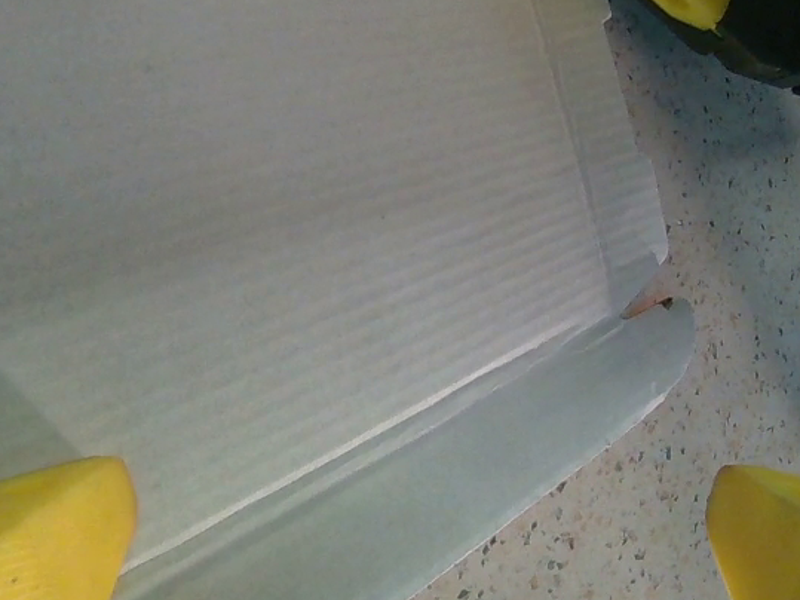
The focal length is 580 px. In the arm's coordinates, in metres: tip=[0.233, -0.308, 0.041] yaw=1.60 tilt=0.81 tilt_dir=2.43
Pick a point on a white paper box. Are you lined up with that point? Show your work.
White paper box: at (299, 225)
Where the gripper would land if lowered straight down: (337, 463)
Offset right in the image ≈ -0.009 m
Offset up in the image ≈ 0.048 m
Image right, in the arm's axes = (cos(yaw), sin(yaw)) = (cos(1.60), sin(1.60)) = (-0.029, 1.000)
Image up, in the arm's axes = (-sin(yaw), cos(yaw)) = (-1.000, -0.029)
Move = offset right · image right + offset up · image up = -0.009 · (-0.029, 1.000) + 0.048 · (-1.000, -0.029) = (-0.048, -0.010) m
Target = tip + move = (0.233, -0.308) + (-0.048, -0.010) = (0.185, -0.318) m
Distance to move = √((-0.048)² + (-0.010)²) = 0.049 m
Lined up (within 0.02 m)? 0.049 ≥ 0.02, so no
